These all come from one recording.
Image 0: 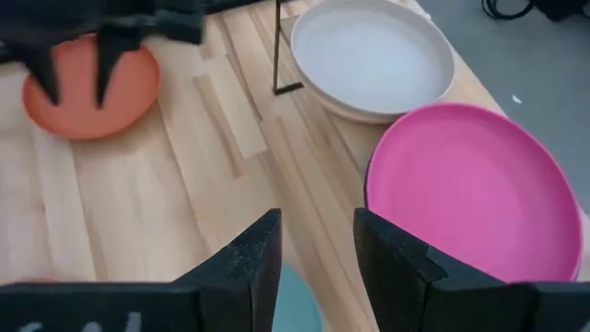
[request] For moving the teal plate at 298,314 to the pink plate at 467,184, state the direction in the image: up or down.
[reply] Up.
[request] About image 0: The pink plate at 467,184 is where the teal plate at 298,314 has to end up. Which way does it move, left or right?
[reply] Right.
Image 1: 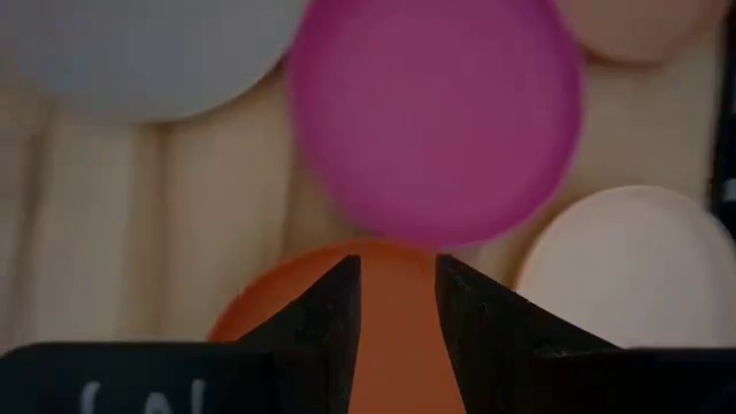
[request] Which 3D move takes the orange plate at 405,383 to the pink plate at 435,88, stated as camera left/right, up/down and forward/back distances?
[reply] Right: 21 millimeters / up: 205 millimeters / forward: 6 millimeters.
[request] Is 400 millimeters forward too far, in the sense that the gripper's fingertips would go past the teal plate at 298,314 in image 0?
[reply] Yes.
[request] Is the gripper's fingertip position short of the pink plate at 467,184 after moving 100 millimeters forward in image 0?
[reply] Yes.
